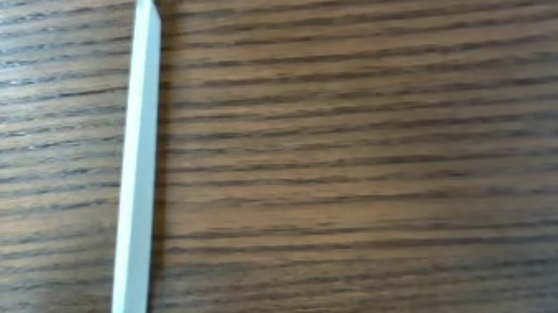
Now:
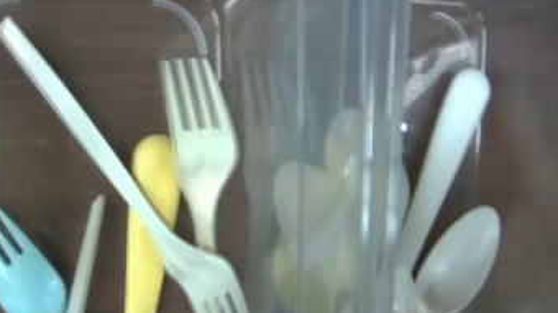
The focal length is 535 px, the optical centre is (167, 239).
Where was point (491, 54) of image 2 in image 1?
out of view
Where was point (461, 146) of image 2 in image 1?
out of view
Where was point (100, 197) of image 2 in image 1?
out of view
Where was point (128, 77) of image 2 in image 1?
out of view
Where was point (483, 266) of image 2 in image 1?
out of view
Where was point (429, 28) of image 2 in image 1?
out of view
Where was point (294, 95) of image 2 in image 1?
out of view
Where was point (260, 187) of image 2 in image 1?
out of view
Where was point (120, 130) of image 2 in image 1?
out of view
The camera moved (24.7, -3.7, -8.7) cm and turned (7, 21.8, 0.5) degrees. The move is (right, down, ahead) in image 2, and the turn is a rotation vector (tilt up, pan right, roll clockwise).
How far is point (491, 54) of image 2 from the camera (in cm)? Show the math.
In image 1: out of view, so can't triangulate
Depth by eye ≈ 26.6 cm
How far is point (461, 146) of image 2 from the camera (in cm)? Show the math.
In image 1: out of view, so can't triangulate
Depth by eye ≈ 25.6 cm
